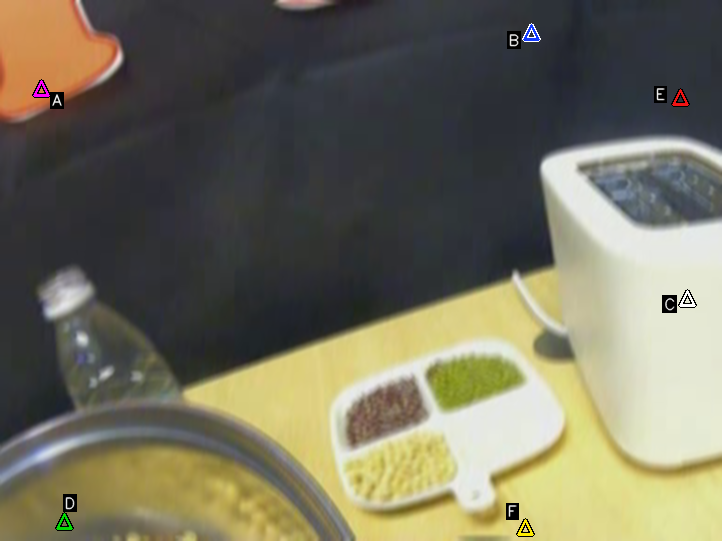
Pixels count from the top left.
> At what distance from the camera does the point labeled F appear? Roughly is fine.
29 centimetres
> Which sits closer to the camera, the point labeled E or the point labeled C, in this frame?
the point labeled C
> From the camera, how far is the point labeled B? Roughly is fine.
59 centimetres
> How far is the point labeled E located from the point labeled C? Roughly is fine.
49 centimetres
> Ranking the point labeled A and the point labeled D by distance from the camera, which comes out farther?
the point labeled A
